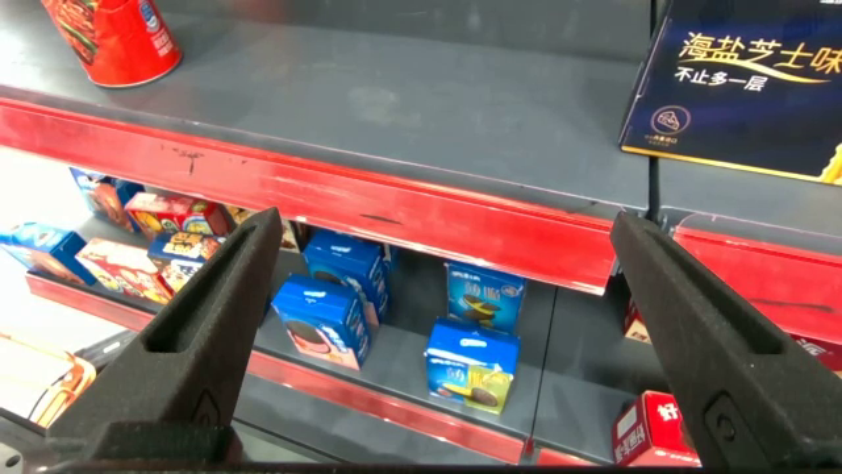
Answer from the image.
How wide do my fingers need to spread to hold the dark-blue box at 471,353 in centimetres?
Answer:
Roughly 10.4 centimetres
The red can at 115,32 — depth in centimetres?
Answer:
Roughly 29.3 centimetres
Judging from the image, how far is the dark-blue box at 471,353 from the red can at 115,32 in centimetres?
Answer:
Roughly 43.7 centimetres
